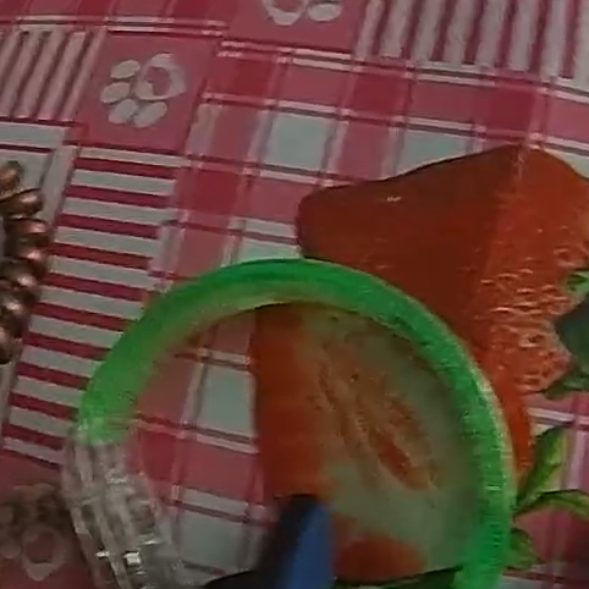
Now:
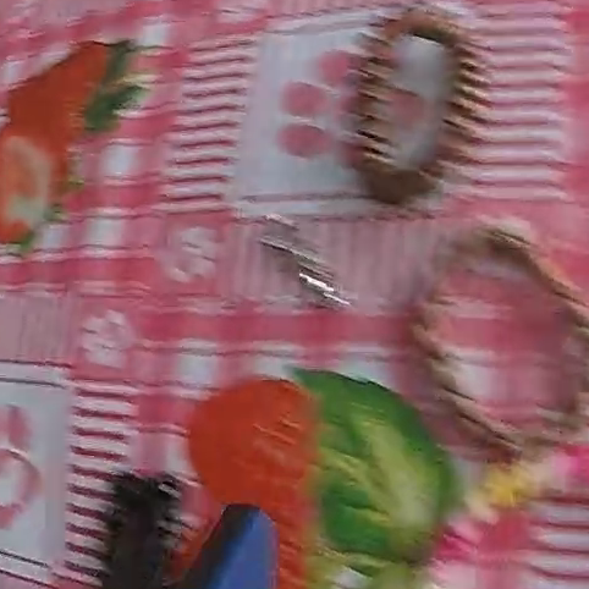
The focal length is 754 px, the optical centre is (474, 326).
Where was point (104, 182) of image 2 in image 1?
out of view
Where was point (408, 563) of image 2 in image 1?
out of view
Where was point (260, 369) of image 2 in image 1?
out of view
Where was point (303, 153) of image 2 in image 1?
out of view
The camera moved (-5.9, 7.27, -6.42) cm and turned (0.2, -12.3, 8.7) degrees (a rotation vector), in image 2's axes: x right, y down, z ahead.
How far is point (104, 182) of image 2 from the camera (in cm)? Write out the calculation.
Same point in image 1: out of view, so can't triangulate
Estimated depth ≈ 24.0 cm
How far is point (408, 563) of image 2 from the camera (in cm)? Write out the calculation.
Same point in image 1: out of view, so can't triangulate
Estimated depth ≈ 19.0 cm
